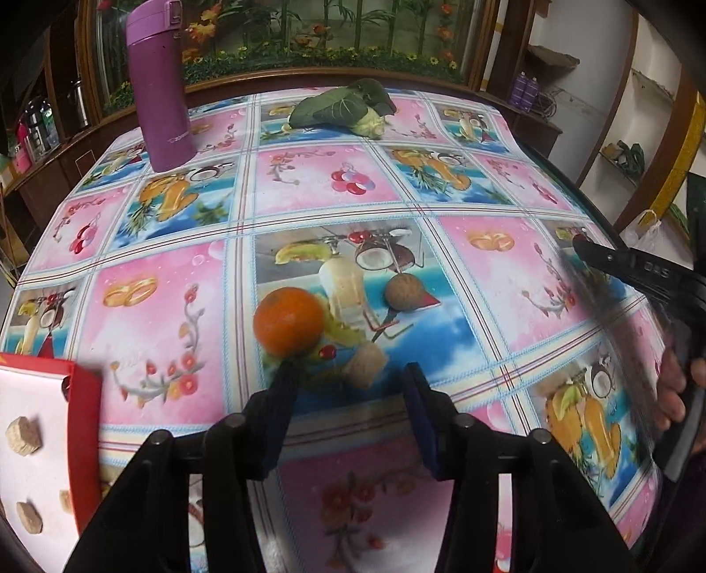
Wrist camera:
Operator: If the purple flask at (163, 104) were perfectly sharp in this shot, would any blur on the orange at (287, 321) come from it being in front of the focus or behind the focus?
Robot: In front of the focus.
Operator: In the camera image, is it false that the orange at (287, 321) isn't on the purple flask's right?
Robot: Yes.
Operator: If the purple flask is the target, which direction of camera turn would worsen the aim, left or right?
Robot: Right.
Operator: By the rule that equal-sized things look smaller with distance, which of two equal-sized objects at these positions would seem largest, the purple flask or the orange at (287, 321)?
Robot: The orange.
